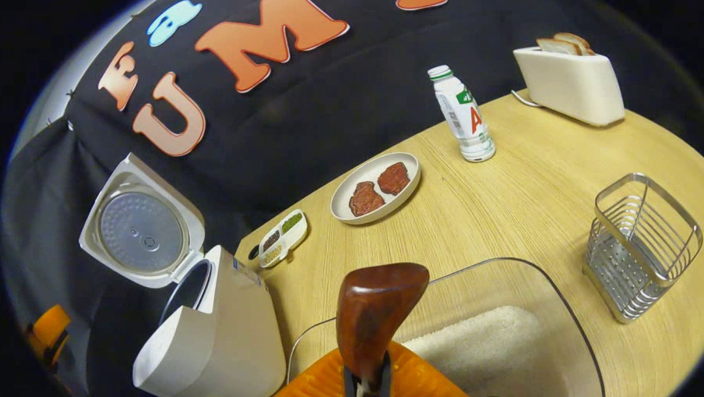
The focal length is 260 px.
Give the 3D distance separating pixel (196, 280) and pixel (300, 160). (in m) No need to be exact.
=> 0.49
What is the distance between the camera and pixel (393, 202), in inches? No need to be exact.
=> 16
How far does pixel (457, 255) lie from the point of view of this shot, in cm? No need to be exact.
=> 27
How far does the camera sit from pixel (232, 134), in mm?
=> 680
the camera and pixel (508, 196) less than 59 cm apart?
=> Yes.
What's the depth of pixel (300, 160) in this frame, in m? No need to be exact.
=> 0.74
